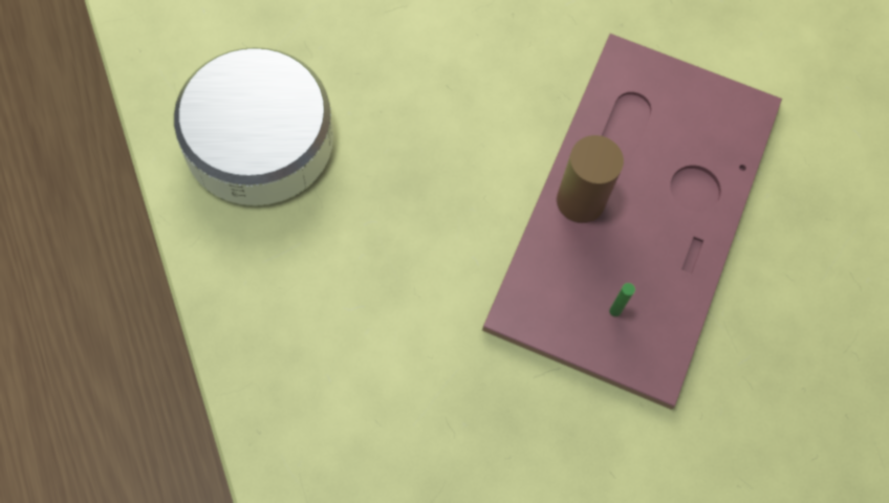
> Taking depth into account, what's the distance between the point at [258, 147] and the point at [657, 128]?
22.7 cm
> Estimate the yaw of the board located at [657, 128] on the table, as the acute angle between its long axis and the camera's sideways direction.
67°
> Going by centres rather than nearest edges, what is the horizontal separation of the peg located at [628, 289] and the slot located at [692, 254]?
5.6 cm
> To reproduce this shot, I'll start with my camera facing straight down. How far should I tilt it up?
22°
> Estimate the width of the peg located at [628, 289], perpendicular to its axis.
0.7 cm
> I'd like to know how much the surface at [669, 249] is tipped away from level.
0°
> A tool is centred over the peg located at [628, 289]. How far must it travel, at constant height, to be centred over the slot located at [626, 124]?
11.4 cm
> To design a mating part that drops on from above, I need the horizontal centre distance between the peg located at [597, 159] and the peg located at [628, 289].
6.7 cm
